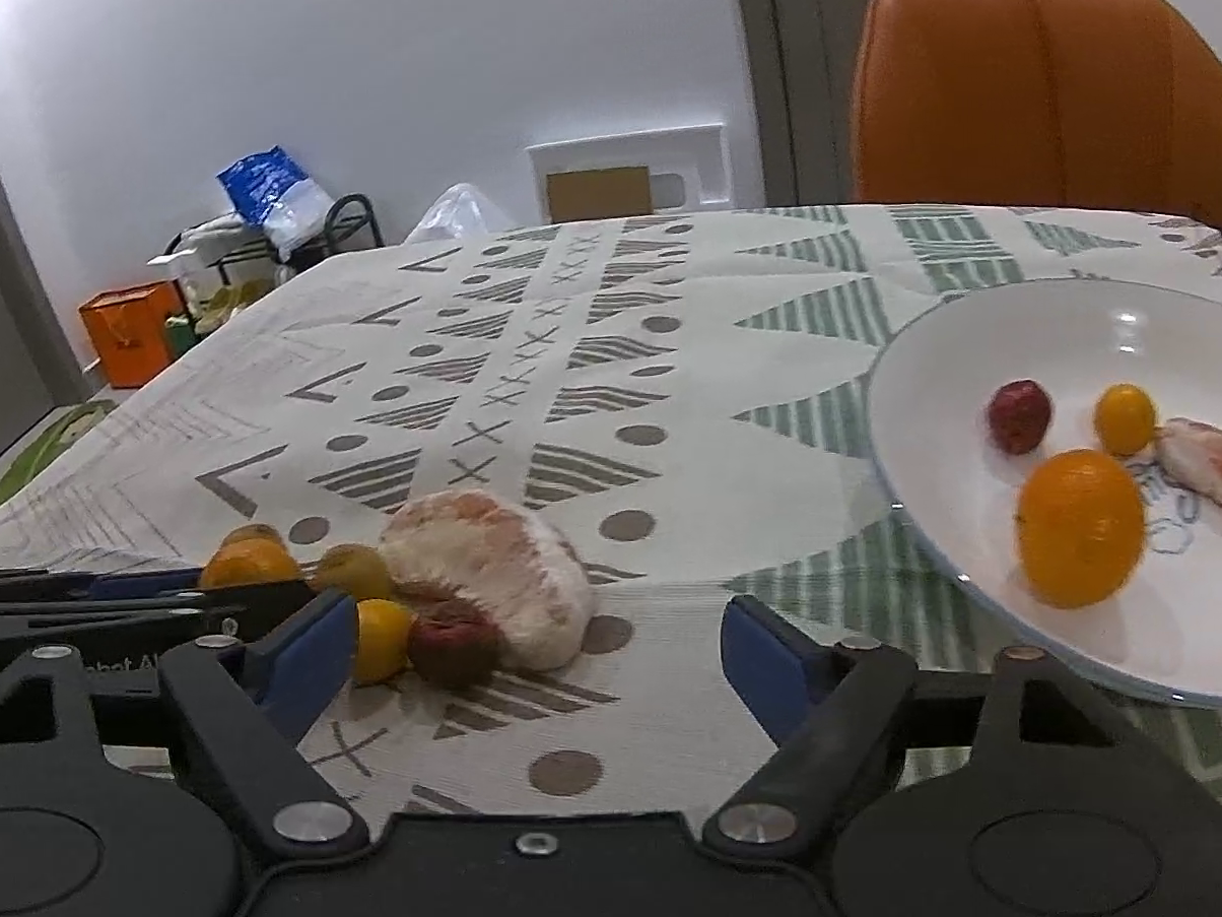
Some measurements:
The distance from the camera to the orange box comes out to 2252 mm.
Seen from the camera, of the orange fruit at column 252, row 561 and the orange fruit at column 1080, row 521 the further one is the orange fruit at column 252, row 561.
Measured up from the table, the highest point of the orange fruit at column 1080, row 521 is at 42 mm.
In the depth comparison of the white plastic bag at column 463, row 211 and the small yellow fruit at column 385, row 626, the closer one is the small yellow fruit.
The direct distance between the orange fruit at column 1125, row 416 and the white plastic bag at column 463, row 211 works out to 1579 mm.
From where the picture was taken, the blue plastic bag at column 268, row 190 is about 1810 mm away.
